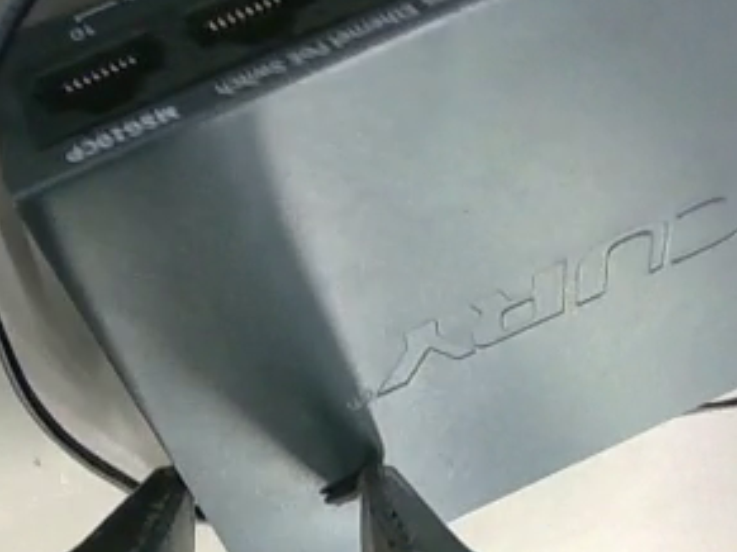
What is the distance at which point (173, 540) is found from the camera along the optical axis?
0.11 meters

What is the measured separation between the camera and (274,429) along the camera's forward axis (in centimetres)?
12.9

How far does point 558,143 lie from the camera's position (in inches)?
4.54

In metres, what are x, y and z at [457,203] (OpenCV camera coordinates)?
(0.010, -0.008, 0.115)

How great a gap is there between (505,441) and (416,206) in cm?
5.6

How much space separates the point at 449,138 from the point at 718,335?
0.07m

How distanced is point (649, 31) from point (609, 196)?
0.02 m

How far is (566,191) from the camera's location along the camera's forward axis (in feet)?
0.40

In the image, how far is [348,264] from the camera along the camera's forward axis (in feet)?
0.38

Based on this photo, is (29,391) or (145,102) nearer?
(145,102)

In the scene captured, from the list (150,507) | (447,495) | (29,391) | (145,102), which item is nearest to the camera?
(145,102)

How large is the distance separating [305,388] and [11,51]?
0.176ft

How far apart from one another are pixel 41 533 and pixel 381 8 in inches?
4.45

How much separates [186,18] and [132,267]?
0.084ft

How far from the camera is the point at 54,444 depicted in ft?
0.49

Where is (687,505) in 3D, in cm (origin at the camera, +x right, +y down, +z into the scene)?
(8.7, 6.4, 27.7)

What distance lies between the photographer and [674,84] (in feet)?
0.38

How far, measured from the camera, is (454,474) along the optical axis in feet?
0.51

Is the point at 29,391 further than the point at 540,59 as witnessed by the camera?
Yes

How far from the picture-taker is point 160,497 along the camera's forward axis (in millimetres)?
123

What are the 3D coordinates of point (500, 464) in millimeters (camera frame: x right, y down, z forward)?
(21, 30, 159)

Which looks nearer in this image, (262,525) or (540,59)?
(540,59)

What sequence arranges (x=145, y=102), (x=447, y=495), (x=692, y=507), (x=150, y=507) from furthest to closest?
(x=692, y=507)
(x=447, y=495)
(x=150, y=507)
(x=145, y=102)
